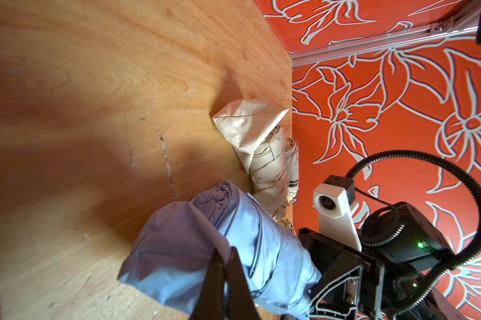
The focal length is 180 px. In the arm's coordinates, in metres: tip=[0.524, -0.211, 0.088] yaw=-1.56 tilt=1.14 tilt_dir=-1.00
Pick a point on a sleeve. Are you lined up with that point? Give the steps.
Sleeve: at (171, 248)
Spot straight below the gripper: (144, 232)
Gap right in the image ~ -0.015 m (measured parallel to the ground, though from here the point appears right of the landing spot)
Gap up in the image ~ 0.004 m
Image right, in the arm's axes = (cos(yaw), sin(yaw)) = (cos(-1.56), sin(-1.56)) = (0.011, -1.000)
Image up, in the arm's axes = (-sin(yaw), cos(yaw)) = (1.000, 0.011)
Move = gap right * image right + gap up * image up = -0.015 * (0.011, -1.000) + 0.004 * (1.000, 0.011) = (0.004, 0.015) m
New position = tip + move = (0.524, -0.211) + (0.004, 0.015) = (0.528, -0.196) m
Length of the move = sqrt(0.004**2 + 0.015**2) = 0.016 m
Lined up (within 0.02 m)? 0.016 < 0.02, so yes
